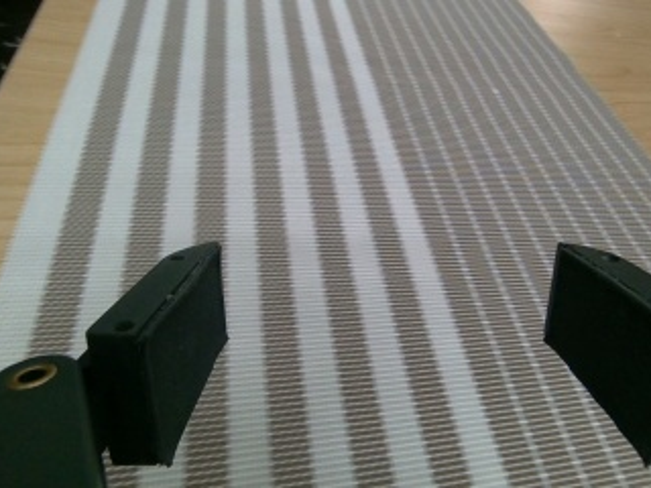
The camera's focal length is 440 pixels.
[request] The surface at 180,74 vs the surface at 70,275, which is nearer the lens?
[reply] surface at 70,275
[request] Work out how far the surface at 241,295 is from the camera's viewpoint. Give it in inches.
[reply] 6.0
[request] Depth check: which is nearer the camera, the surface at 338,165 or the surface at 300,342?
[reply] surface at 300,342
